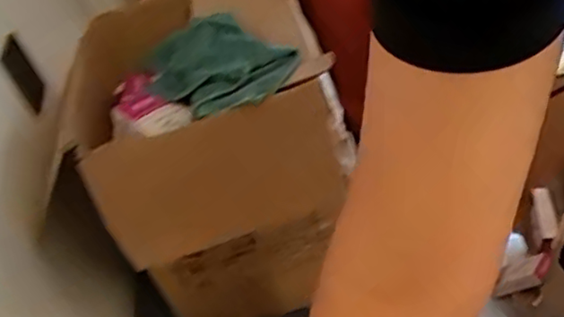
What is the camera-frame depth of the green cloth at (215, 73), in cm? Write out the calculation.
Edge pixels: (147, 63), (300, 63)
True size parallel to the image plane ≈ 17.7 cm
Size in the image = 300 - 147 = 153 px
Focal length ≈ 630 px
Depth = focal length × true size / size in the image = 630 × 17.7 / 153 = 72.9 cm
